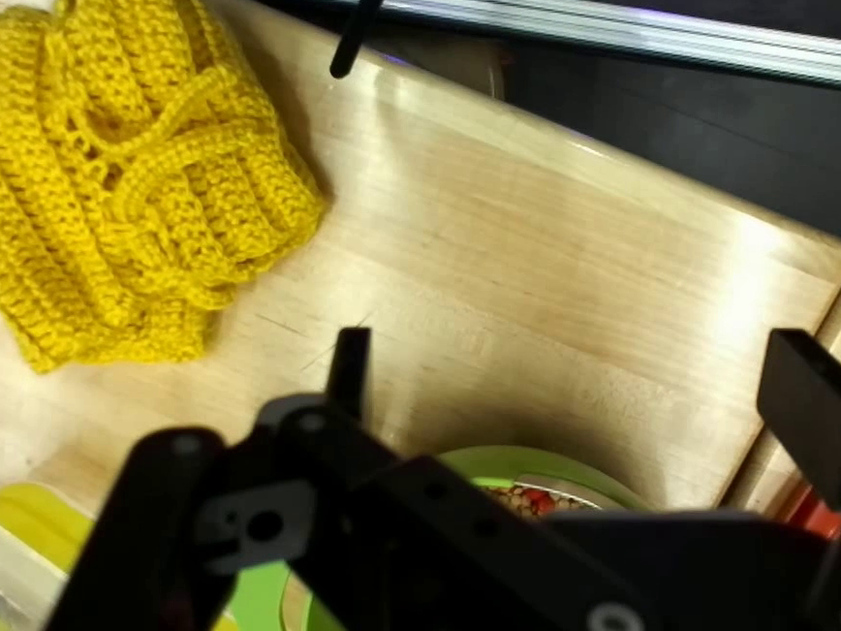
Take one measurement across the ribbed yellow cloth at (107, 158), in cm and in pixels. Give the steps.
Actual span ≈ 17.6 cm
Opposite edges: (23, 8), (206, 334)
Apparent span = √((206 - 23)² + (334 - 8)²) = 374 px
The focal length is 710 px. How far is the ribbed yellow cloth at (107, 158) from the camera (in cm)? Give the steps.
Depth = focal length × actual span / apparent span = 710 × 17.6 / 374 = 33.4 cm
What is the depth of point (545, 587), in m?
0.073
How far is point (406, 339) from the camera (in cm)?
37.5
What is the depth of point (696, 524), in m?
0.095
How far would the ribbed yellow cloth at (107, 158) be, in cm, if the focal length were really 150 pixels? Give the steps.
Depth = focal length × actual span / apparent span = 150 × 17.6 / 374 = 7.1 cm
